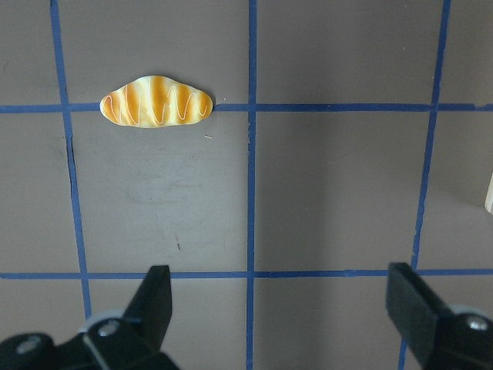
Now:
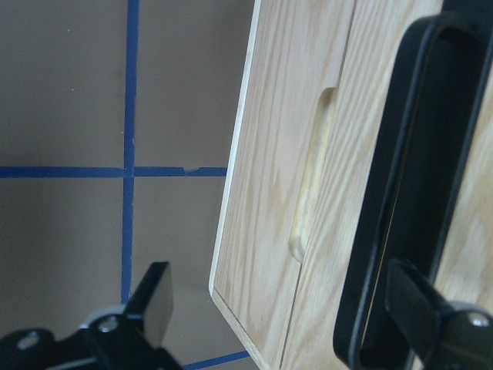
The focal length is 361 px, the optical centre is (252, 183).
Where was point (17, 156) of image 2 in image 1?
[365, 97]
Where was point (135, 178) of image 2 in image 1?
[438, 112]
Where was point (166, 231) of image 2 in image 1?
[456, 155]
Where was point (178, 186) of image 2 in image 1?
[468, 119]
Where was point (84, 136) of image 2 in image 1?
[407, 81]
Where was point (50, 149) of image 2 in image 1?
[385, 92]
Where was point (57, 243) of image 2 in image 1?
[382, 159]
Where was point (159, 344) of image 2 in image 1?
on the gripper
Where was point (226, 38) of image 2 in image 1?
out of view
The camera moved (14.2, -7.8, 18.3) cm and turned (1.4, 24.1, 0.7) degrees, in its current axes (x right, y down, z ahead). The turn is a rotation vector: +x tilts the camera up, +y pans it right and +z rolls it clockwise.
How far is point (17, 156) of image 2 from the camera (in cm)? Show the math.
Same point in image 1: (365, 97)
Lens distortion: small
Corrected for the turn = (365, 97) rotated by (-1.4, -24.1, -0.7) degrees = (208, 109)
Disparity in x = 208 − 17 = 191 px
Pixels from centre = 208 − 252 = -44 px
Depth = (focal length × move right − pixels from centre × move ahead) ÷ disparity = (361 × 14.2 − (-44) × 18.3) ÷ 191 = (5126.2 − (-805.2)) ÷ 191 = 5931.4 ÷ 191 = 31.1 cm
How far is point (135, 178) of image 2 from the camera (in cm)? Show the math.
Same point in image 1: (438, 112)
Lens distortion: small
Corrected for the turn = (438, 112) rotated by (-1.4, -24.1, -0.7) degrees = (271, 127)
Disparity in x = 271 − 135 = 136 px
Pixels from centre = 271 − 252 = 19 px
Depth = (focal length × move right − pixels from centre × move ahead) ÷ disparity = (361 × 14.2 − 19 × 18.3) ÷ 136 = (5126.2 − 347.7) ÷ 136 = 4778.5 ÷ 136 = 35.1 cm
